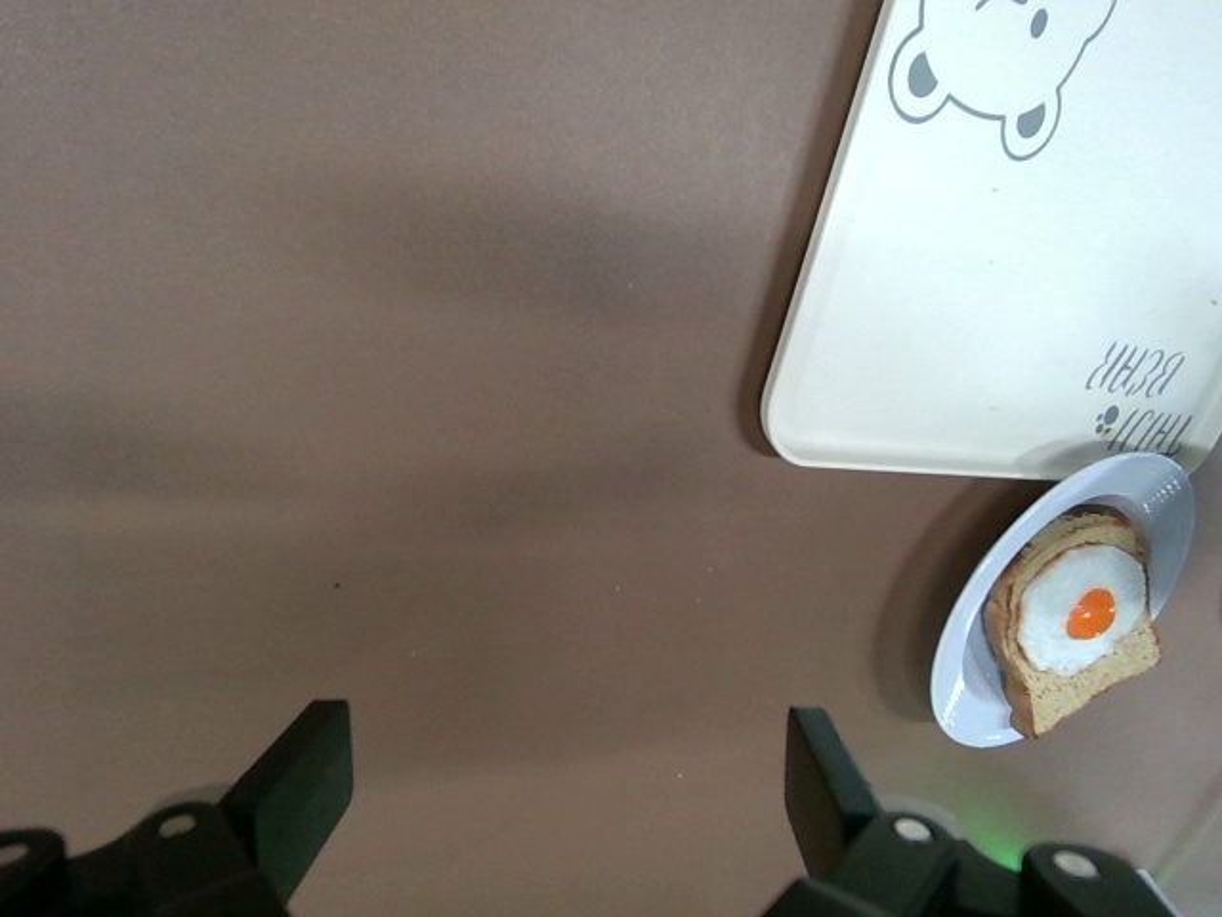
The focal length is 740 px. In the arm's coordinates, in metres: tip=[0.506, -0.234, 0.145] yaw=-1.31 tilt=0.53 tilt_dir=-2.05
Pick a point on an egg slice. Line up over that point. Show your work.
Egg slice: pixel (1079, 606)
Spot straight below the gripper: (436, 478)
Error right in the image: about 0.369 m
Error up in the image: about -0.150 m
Image right, in the arm's axes = (cos(yaw), sin(yaw)) = (cos(-1.31), sin(-1.31)) = (0.258, -0.966)
Image up, in the arm's axes = (-sin(yaw), cos(yaw)) = (0.966, 0.258)
Move = error right * image right + error up * image up = 0.369 * (0.258, -0.966) + (-0.150) * (0.966, 0.258) = (-0.050, -0.395) m
New position = tip + move = (0.506, -0.234) + (-0.050, -0.395) = (0.456, -0.629) m
Length of the move = sqrt((-0.050)^2 + (-0.395)^2) = 0.398 m
Lined up already (within 0.02 m)? 0.398 >= 0.02, so no
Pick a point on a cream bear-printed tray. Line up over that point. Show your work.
Cream bear-printed tray: pixel (1007, 314)
Spot straight below the gripper: (436, 478)
Error right in the image: about 0.295 m
Error up in the image: about 0.033 m
Image right, in the arm's axes = (cos(yaw), sin(yaw)) = (cos(-1.31), sin(-1.31)) = (0.258, -0.966)
Image up, in the arm's axes = (-sin(yaw), cos(yaw)) = (0.966, 0.258)
Move = error right * image right + error up * image up = 0.295 * (0.258, -0.966) + 0.033 * (0.966, 0.258) = (0.108, -0.276) m
New position = tip + move = (0.506, -0.234) + (0.108, -0.276) = (0.614, -0.510) m
Length of the move = sqrt(0.108^2 + (-0.276)^2) = 0.296 m
Lined up already (within 0.02 m)? 0.296 >= 0.02, so no
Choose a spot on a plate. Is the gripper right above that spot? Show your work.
Plate: pixel (1142, 486)
Spot straight below the gripper: (436, 478)
Error right in the image: about 0.410 m
Error up in the image: about -0.080 m
Image right, in the arm's axes = (cos(yaw), sin(yaw)) = (cos(-1.31), sin(-1.31)) = (0.258, -0.966)
Image up, in the arm's axes = (-sin(yaw), cos(yaw)) = (0.966, 0.258)
Move = error right * image right + error up * image up = 0.410 * (0.258, -0.966) + (-0.080) * (0.966, 0.258) = (0.028, -0.417) m
New position = tip + move = (0.506, -0.234) + (0.028, -0.417) = (0.534, -0.651) m
Length of the move = sqrt(0.028^2 + (-0.417)^2) = 0.418 m
Lined up (within 0.02 m)? 0.418 >= 0.02, so no
